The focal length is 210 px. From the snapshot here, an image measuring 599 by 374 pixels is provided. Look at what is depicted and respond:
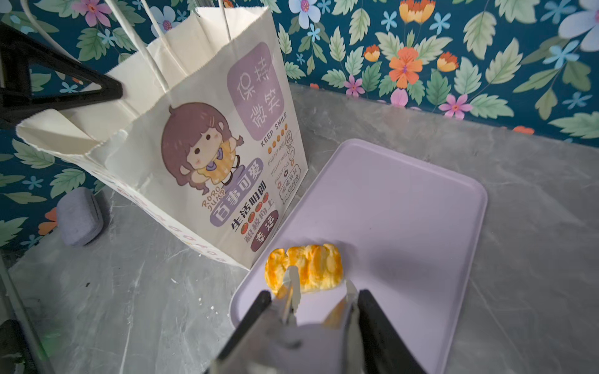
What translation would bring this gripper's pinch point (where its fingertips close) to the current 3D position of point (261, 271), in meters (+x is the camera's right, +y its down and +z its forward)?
(-0.077, 0.084, 0.244)

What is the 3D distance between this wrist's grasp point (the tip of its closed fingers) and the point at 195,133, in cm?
16.2

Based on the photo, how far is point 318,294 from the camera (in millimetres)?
307

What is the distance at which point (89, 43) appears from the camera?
1.547 ft

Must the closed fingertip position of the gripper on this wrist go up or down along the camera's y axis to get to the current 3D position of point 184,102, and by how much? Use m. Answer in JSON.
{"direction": "up", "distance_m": 0.111}

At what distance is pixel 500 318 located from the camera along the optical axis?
26.0 centimetres

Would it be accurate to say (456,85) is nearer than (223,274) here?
No

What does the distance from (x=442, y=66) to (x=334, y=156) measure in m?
0.28

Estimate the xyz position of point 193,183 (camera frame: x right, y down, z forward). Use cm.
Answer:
(-10.9, 0.0, 19.8)

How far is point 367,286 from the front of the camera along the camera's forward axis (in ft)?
0.99

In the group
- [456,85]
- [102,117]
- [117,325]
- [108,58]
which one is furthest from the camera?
[108,58]

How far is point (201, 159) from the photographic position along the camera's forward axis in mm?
198

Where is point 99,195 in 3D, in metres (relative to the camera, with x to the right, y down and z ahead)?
(-0.509, 0.029, 0.508)

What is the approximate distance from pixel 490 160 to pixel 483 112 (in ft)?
0.41

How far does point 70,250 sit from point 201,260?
1.001ft

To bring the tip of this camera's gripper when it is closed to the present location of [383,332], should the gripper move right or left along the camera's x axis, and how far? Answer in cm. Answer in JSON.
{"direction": "right", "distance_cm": 2.4}

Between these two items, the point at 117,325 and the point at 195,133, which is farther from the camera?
the point at 117,325

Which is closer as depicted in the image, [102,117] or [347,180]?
[102,117]

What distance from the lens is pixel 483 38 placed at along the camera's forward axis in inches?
14.45

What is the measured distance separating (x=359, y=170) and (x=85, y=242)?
56.6 cm

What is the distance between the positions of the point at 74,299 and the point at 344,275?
47.8 centimetres

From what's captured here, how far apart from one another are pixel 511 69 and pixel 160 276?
2.338ft

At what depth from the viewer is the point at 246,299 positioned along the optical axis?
32.2cm

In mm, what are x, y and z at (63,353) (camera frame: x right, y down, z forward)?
(-380, 246, 325)

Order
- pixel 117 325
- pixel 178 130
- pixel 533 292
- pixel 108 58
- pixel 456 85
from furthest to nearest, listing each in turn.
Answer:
pixel 108 58 → pixel 456 85 → pixel 117 325 → pixel 533 292 → pixel 178 130

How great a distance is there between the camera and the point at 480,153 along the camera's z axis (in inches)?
15.65

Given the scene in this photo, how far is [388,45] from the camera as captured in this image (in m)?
0.46
